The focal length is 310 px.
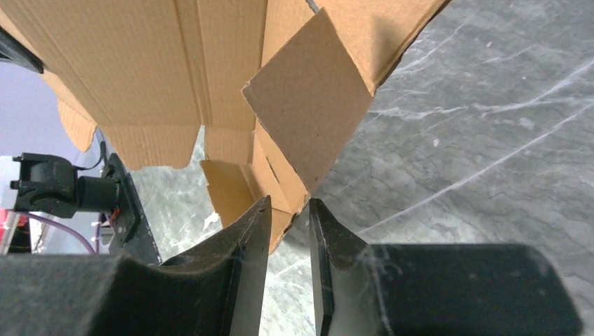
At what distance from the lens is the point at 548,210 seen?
172 millimetres

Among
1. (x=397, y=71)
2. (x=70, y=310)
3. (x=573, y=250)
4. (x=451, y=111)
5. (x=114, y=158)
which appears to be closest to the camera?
(x=70, y=310)

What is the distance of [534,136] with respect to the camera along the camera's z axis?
0.182 metres

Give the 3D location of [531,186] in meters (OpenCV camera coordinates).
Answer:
(0.141, 0.011, 0.179)

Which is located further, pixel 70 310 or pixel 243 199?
pixel 243 199

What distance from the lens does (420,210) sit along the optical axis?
219mm

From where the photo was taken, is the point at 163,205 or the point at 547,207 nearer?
the point at 547,207

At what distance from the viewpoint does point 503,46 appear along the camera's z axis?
20.1cm

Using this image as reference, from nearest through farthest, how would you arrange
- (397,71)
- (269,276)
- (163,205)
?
(397,71), (269,276), (163,205)

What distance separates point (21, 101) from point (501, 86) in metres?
0.842

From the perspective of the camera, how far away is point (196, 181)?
16.34 inches

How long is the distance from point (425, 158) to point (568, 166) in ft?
0.266

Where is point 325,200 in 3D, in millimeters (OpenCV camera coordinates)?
(26, 29, 274)

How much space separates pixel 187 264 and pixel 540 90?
0.221 meters

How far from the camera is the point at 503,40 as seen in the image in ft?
0.660

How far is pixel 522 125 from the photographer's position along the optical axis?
7.37 inches

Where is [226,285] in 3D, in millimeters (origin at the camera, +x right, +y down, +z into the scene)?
(-15, 26, 67)

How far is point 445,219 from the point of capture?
0.680ft

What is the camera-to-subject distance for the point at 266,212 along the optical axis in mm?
134

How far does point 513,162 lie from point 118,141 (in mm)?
291

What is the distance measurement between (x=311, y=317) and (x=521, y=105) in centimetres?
22.6

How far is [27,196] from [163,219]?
0.191 m

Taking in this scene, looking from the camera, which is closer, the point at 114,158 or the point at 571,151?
the point at 571,151
